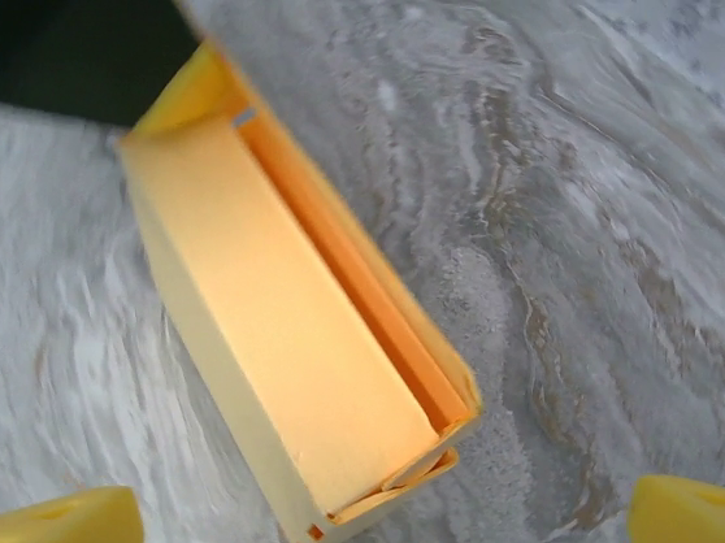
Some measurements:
How far is the box at [346, 399] in front of your fingers, counting only the direction they point?
[A] 0.03m
[B] 0.05m
B
Lateral offset, tool tip to the box at [346, 399]? A rough figure will do.
Left: 0.01m
